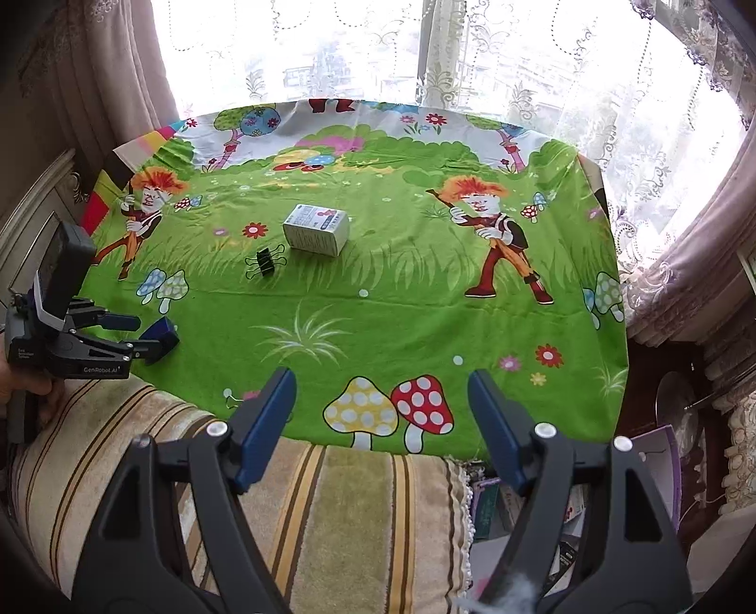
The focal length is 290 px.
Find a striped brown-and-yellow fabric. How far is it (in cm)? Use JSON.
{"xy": [353, 532], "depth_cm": 12.8}
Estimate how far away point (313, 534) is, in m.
0.121
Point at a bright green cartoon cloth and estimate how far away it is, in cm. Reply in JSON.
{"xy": [476, 256], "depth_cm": 35.4}
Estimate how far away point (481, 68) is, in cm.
46.1
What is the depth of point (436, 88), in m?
0.509
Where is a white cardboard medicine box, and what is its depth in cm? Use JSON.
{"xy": [311, 229], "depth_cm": 31.7}
